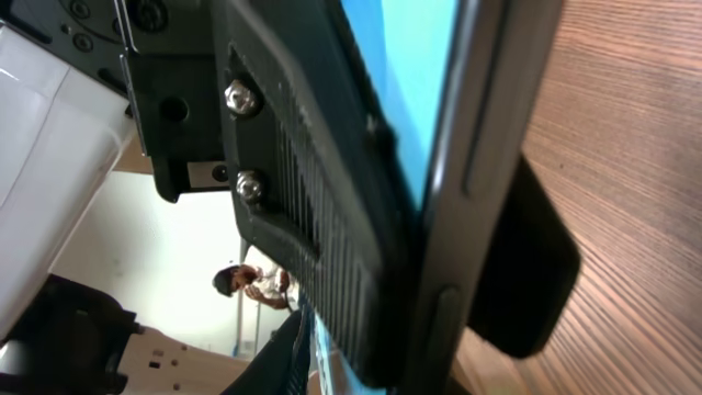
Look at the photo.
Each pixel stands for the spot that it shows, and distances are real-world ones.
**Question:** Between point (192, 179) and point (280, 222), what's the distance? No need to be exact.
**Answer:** 0.05 meters

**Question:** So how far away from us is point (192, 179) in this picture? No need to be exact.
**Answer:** 0.11 meters

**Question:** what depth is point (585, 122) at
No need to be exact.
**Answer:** 0.27 meters

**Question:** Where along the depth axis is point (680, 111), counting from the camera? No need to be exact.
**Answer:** 0.21 meters

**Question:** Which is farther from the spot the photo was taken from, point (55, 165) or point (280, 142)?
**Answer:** point (55, 165)

